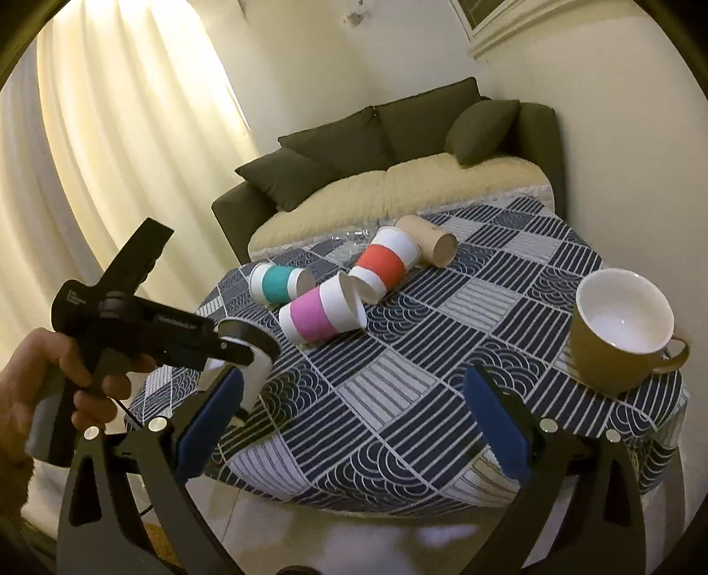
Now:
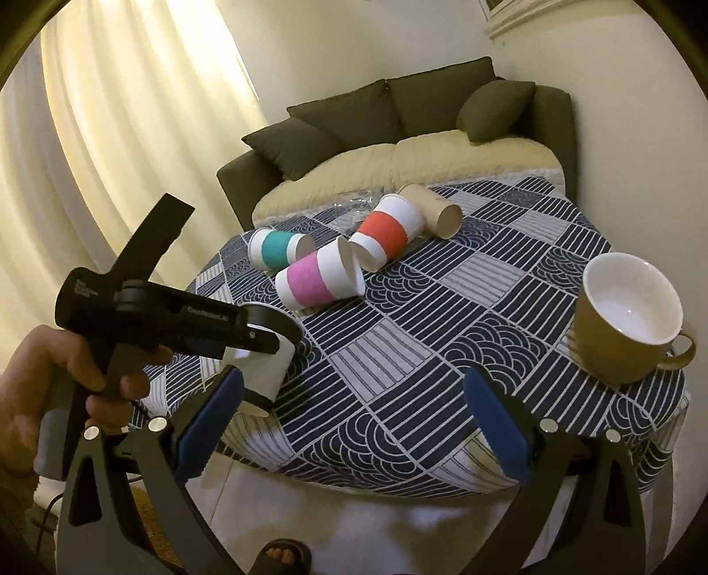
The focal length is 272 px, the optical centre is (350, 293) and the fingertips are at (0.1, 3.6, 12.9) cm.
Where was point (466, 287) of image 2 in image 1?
[464, 313]
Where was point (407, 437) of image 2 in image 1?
[417, 461]
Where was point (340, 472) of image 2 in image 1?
[354, 498]
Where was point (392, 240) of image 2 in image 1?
[391, 272]
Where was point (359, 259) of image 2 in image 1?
[359, 292]
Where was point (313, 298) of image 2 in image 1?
[316, 332]
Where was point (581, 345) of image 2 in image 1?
[577, 360]
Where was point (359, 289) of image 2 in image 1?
[361, 321]
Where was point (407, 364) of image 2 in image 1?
[413, 392]
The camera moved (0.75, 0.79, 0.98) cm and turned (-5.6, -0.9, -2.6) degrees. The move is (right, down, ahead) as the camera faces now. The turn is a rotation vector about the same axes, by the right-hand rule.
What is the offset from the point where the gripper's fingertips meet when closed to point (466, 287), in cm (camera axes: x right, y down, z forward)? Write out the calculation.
Same point in image 1: (464, 313)
Lens distortion: small
Corrected for the turn = (464, 313) rotated by (5.6, 0.9, 2.6) degrees = (468, 292)
Shift in y = 292 - 287 = 5 px, too small to triangulate
Depth by eye ≈ 27.8 cm
Right of the camera ≈ 12.7 cm
Down from the camera ≈ -0.6 cm
Offset = (right, down, depth) - fingertips = (12.7, -0.6, 27.8) - (0.1, 3.6, 12.9) = (12.6, -4.2, 14.9) cm
Between the fingers? no
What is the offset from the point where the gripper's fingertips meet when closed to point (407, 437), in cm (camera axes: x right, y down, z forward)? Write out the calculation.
Same point in image 1: (417, 461)
Lens distortion: too large to triangulate
Depth by eye ≈ 17.7 cm
Right of the camera ≈ 4.2 cm
Down from the camera ≈ 10.7 cm
Offset = (right, down, depth) - fingertips = (4.2, 10.7, 17.7) - (0.1, 3.6, 12.9) = (4.1, 7.1, 4.8) cm
Between the fingers? no
